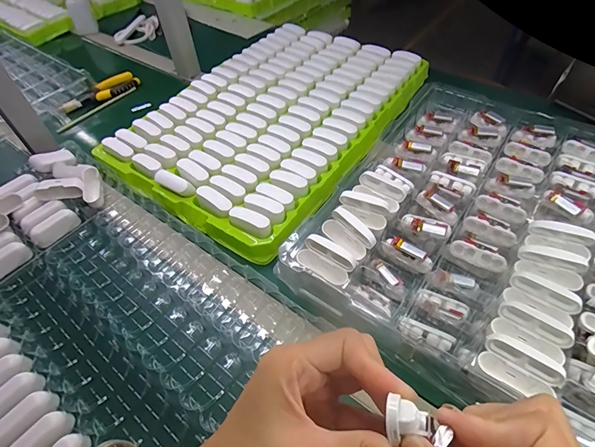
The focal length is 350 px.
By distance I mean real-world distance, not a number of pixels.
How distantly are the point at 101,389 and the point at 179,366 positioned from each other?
0.09 meters

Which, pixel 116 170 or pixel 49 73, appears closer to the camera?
pixel 116 170

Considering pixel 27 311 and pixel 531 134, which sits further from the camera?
pixel 531 134

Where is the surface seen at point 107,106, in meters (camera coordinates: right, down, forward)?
(-0.410, -0.252, 0.750)

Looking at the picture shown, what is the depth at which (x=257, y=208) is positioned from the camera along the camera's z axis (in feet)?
1.64

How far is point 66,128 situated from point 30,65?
0.824 ft

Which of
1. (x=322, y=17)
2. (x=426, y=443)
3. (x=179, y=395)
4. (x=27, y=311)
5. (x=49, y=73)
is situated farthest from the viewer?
(x=322, y=17)

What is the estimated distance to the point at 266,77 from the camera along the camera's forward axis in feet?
2.44

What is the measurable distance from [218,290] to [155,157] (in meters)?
0.28

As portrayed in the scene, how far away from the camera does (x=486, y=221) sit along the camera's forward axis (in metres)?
0.45

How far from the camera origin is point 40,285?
46.2 centimetres

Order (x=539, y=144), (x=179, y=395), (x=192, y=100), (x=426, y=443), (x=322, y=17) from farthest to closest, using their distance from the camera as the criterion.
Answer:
1. (x=322, y=17)
2. (x=192, y=100)
3. (x=539, y=144)
4. (x=179, y=395)
5. (x=426, y=443)

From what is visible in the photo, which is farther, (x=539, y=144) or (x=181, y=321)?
(x=539, y=144)

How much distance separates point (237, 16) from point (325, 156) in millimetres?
606

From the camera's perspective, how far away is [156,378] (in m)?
0.38

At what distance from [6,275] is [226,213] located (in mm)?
300

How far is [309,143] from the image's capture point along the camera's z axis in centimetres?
58.3

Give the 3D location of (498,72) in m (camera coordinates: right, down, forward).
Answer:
(1.032, -0.775, 1.792)

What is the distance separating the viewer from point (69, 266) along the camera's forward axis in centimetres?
47.6

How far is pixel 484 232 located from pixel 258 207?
0.30m

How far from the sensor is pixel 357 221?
1.364ft

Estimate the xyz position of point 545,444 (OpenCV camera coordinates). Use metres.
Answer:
(0.100, 0.089, 0.140)

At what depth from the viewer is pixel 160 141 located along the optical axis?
1.985 ft
